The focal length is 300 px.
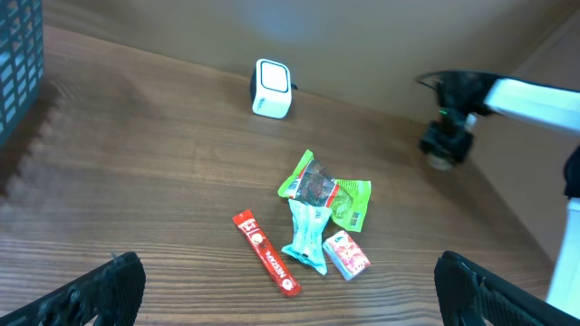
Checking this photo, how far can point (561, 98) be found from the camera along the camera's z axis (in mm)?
427

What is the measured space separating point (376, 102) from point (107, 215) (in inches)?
32.19

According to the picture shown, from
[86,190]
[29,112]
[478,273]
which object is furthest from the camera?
[29,112]

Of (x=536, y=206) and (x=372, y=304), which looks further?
(x=536, y=206)

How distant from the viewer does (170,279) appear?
15.25 inches

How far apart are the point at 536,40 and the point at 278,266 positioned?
102.5 centimetres

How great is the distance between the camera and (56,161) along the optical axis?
1.416 ft

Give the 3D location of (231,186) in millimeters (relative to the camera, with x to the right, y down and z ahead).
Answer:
(-107, 42, 531)

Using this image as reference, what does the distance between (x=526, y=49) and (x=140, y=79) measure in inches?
43.35

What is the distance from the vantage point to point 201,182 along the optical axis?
0.512 metres

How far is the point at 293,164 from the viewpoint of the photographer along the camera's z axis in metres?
0.639

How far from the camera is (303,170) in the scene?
0.589 m

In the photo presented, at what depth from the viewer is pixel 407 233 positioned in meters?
0.637

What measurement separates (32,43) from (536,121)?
0.758 m

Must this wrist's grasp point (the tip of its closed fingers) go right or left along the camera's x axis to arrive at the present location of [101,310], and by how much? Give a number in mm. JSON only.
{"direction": "left", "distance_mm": 49}

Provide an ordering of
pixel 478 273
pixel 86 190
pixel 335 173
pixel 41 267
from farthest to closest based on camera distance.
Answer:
pixel 335 173 → pixel 86 190 → pixel 41 267 → pixel 478 273

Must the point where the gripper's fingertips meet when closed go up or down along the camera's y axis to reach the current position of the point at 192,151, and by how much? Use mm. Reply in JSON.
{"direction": "up", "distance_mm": 57}

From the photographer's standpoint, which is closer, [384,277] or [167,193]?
[167,193]

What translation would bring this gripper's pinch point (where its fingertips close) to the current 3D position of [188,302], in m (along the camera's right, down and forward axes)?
(-0.131, 0.145, 0.283)

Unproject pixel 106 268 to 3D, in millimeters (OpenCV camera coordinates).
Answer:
(-50, 29, 79)

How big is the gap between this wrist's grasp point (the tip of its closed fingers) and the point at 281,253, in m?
0.402

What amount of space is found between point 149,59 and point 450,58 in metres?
0.841

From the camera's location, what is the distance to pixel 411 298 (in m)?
0.525

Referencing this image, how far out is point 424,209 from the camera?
2.371 ft

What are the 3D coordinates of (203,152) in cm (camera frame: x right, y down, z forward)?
(-16.6, -2.2, 55.8)

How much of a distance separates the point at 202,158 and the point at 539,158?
3.076 feet

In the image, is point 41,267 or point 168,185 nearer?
point 41,267
